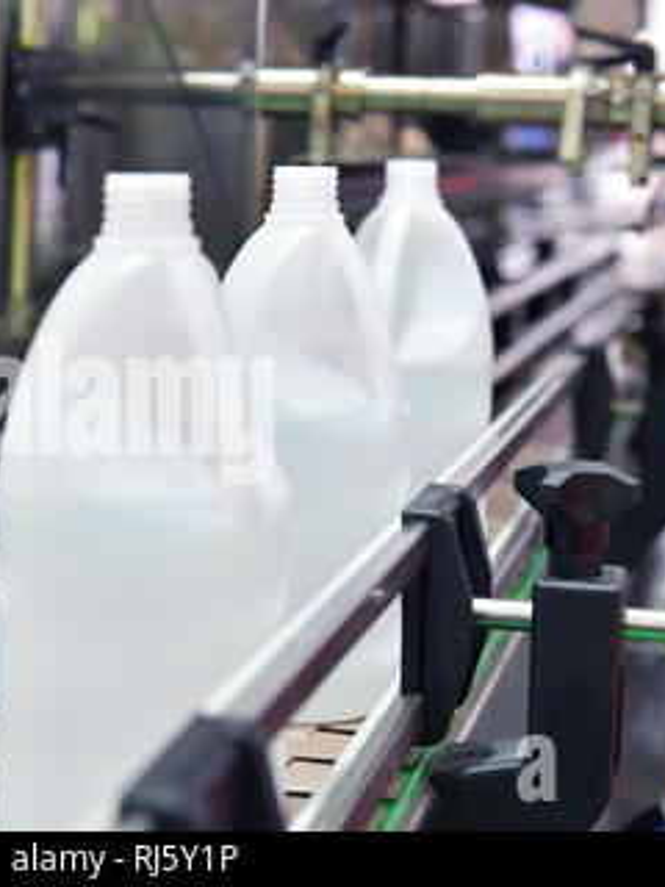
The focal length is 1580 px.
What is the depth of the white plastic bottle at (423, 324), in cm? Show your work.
Edges: (397, 158), (461, 453)
Physical size ≈ 25.2 cm
Size in the image = sqrt((461 - 397)^2 + (453 - 158)^2) = 302 px
Depth = focal length * physical size / size in the image = 1580 * 25.2 / 302 = 131.8 cm
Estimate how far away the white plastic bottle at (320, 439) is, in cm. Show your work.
Edges: (281, 165), (372, 708)
Physical size ≈ 35.9 cm
Size in the image = sqrt((372 - 281)^2 + (708 - 165)^2) = 551 px
Depth = focal length * physical size / size in the image = 1580 * 35.9 / 551 = 102.9 cm
